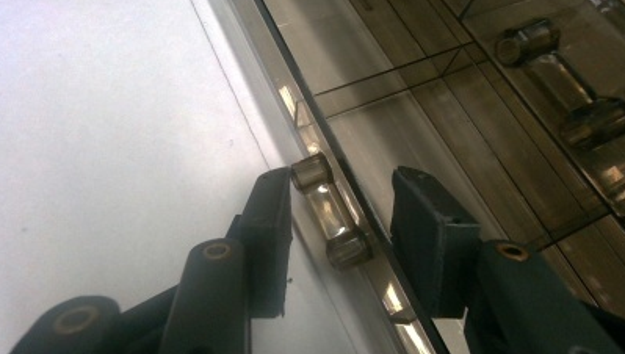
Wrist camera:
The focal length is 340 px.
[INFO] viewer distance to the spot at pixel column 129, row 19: 14 centimetres.
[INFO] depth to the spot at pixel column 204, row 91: 13 centimetres.
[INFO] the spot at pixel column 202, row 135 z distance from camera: 12 centimetres.
